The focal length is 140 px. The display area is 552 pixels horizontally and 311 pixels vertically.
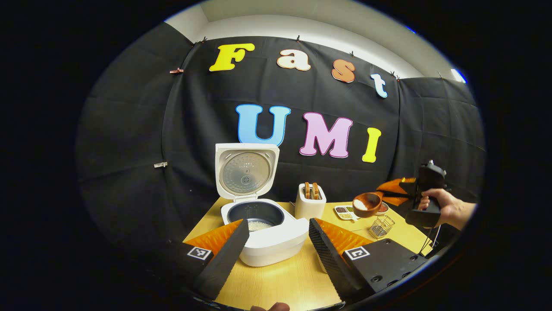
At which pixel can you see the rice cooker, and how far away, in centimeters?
(263, 235), 31.3 centimeters

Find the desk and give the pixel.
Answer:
(280, 280)

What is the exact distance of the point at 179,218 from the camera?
0.79m

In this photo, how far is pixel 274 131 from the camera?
78.9 centimetres

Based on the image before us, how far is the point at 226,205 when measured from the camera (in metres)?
0.49

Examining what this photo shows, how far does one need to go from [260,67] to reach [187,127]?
63.3cm

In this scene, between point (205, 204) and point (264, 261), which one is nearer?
point (264, 261)

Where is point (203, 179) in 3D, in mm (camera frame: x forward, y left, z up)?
(797, 472, -147)

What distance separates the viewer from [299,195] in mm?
622

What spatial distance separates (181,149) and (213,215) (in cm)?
51.5

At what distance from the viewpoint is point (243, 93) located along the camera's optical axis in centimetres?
72.5

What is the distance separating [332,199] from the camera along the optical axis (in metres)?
0.92

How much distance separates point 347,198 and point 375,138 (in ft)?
1.89

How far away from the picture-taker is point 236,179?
0.49m

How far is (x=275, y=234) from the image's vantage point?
0.32m

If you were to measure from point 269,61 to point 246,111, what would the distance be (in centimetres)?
42.4

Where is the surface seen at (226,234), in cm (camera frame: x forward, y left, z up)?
(10.5, 4.7, -8.0)

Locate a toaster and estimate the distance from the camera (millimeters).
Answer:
(310, 203), 570 millimeters

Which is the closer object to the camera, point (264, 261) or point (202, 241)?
point (202, 241)

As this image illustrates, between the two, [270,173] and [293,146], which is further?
[293,146]

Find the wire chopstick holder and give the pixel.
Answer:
(381, 226)
